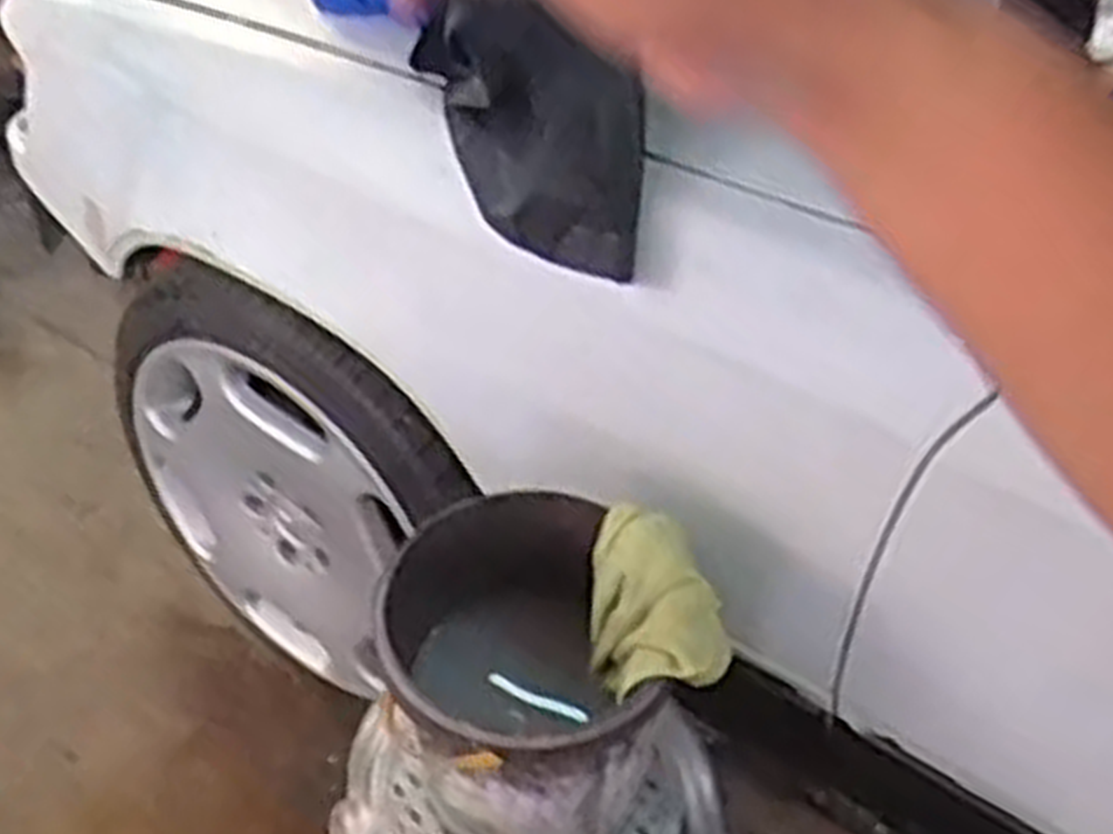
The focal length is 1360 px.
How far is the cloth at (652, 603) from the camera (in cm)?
102.6
